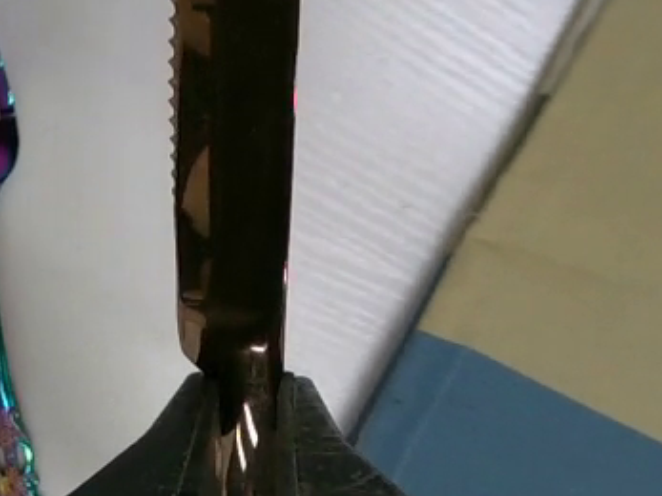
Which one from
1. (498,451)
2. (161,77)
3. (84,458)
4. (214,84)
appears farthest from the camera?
(498,451)

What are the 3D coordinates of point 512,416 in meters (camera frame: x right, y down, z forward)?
(0.066, 0.062, 0.275)

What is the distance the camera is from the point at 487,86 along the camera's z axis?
0.250m

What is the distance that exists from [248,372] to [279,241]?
0.087 ft

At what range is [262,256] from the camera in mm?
128

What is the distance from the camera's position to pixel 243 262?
12.8 cm

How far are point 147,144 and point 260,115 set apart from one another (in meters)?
0.130

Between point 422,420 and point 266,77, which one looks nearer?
point 266,77

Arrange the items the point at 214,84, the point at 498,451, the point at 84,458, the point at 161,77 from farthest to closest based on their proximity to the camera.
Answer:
the point at 498,451 > the point at 84,458 > the point at 161,77 > the point at 214,84

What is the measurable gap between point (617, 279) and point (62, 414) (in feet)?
0.659

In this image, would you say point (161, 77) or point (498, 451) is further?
point (498, 451)

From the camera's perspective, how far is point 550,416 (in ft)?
0.910

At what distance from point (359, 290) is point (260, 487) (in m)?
0.133

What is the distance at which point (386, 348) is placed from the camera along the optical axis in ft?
0.864

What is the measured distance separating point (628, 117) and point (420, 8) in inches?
3.12

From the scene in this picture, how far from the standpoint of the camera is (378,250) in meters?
0.256

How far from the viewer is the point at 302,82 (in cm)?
24.0

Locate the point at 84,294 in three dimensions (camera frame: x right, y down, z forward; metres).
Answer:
(-0.082, 0.016, 0.243)

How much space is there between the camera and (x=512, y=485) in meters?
0.282

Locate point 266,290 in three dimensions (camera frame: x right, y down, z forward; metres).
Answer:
(-0.012, 0.008, 0.131)

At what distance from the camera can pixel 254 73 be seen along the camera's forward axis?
11.4 centimetres

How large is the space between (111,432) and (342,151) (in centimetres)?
12.6

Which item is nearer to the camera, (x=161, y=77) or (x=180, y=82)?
(x=180, y=82)
